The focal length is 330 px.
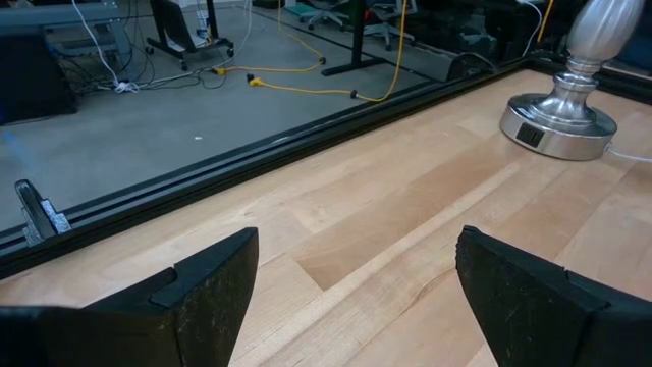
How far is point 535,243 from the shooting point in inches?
11.53

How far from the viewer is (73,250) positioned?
26.1 cm

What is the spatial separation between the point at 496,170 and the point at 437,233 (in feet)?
0.46

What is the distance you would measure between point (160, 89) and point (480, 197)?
8.300ft

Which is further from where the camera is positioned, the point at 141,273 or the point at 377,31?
the point at 377,31

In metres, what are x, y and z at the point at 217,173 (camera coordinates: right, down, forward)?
(-0.108, -0.013, 0.319)

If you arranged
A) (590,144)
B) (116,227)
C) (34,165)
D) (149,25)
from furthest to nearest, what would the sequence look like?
(149,25) > (34,165) > (590,144) > (116,227)

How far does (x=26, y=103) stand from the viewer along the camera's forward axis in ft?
6.17

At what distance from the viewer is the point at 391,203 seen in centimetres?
32.6

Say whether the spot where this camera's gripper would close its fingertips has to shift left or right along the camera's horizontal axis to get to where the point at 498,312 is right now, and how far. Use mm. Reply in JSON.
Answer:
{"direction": "right", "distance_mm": 33}

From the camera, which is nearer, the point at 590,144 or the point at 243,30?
the point at 590,144

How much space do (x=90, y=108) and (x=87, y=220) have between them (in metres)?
2.31

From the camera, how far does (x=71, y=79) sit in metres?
2.34

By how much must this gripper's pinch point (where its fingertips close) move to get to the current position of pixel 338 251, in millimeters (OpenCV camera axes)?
(-2, 35, 166)

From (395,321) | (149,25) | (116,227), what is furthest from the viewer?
(149,25)

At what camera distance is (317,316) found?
0.23 meters

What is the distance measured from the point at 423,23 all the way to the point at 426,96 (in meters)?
3.45

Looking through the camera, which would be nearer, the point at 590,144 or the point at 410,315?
the point at 410,315

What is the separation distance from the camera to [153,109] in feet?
6.97

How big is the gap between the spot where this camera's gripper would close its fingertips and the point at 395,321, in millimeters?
146

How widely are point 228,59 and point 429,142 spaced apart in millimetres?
2865

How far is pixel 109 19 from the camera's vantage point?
6.966ft

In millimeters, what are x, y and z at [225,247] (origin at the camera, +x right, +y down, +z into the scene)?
(-27, 16, 87)

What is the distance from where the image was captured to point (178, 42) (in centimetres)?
259.5

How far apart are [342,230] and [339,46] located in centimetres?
337.3

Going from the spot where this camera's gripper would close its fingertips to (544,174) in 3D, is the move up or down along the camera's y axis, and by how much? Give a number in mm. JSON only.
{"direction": "up", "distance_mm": 33}

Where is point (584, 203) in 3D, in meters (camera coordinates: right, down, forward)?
(0.265, 0.017, 0.338)
